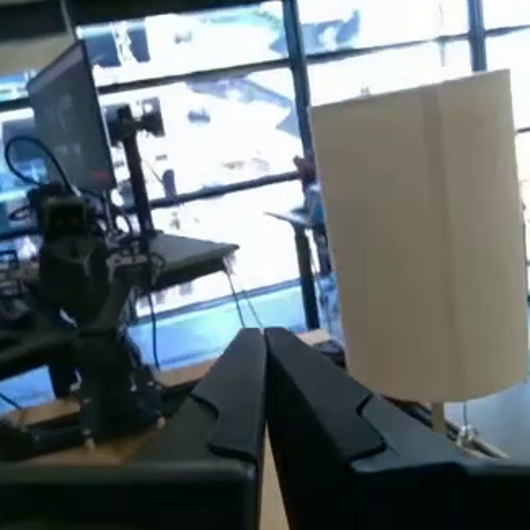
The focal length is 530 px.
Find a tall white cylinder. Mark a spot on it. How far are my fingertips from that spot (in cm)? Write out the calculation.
Where the fingertips would meet: pixel (271, 345), depth ≈ 10.9 cm
Tall white cylinder: pixel (415, 147), depth ≈ 36.7 cm
Ahead = object depth - fingertip depth = 36.7 - 10.9 = 25.8 cm
Right of the fingertips ≈ 12.6 cm
Down from the fingertips ≈ -9.4 cm
Straight-line distance = √(ahead² + right² + down²) = √(25.8² + 12.6² + (-9.4)²) = 30.2 cm
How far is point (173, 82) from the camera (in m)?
3.770
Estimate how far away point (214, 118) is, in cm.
388.0
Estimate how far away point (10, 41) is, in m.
3.446
